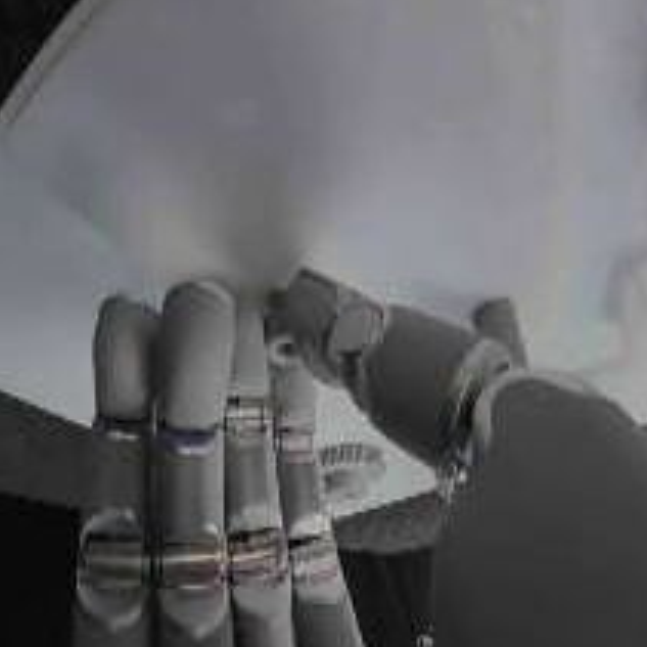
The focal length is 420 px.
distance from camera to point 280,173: 4.3 in
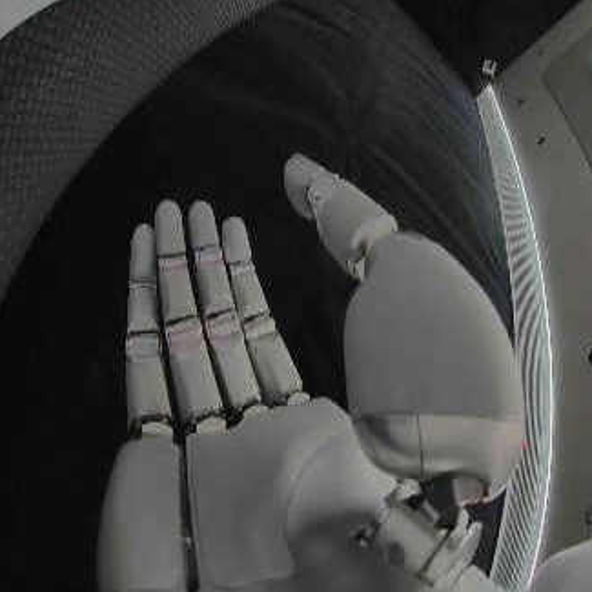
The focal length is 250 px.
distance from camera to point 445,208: 46.5 in
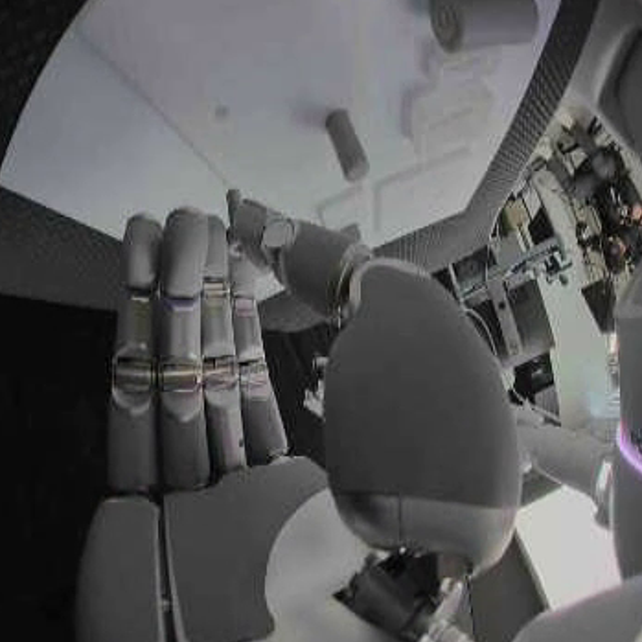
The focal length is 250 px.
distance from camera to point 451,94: 6.0 in
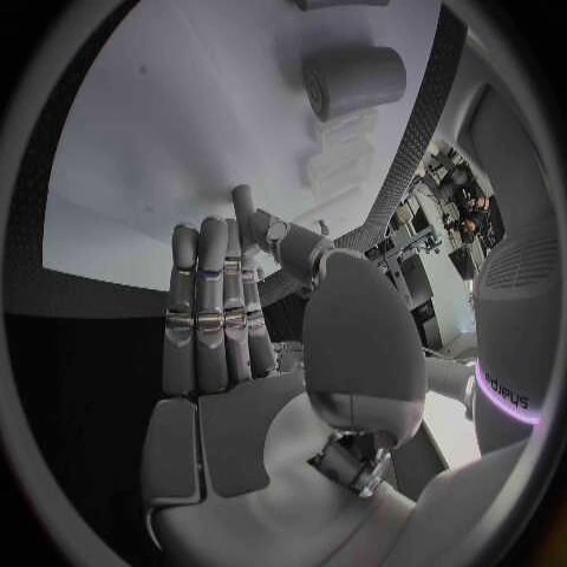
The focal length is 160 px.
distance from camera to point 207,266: 3.3 in
